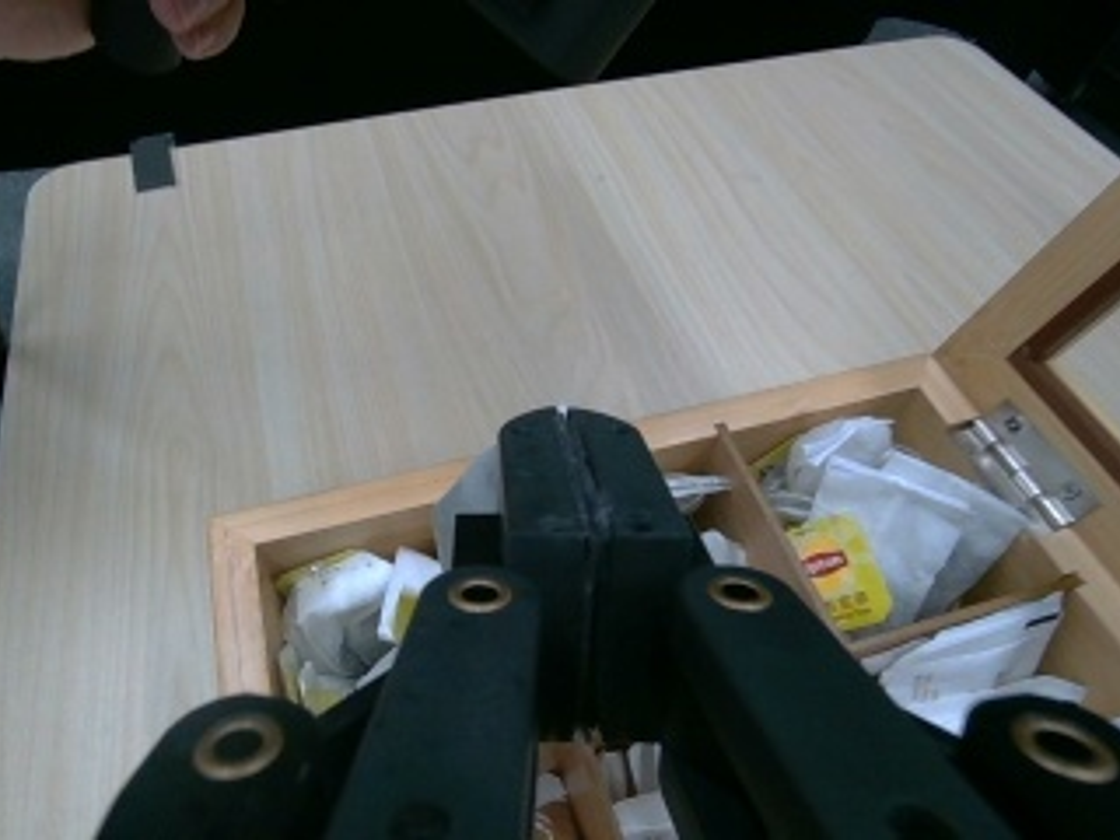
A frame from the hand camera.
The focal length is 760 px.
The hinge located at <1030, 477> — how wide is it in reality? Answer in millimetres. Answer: 20 millimetres.
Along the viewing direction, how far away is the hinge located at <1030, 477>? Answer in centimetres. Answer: 22 centimetres.
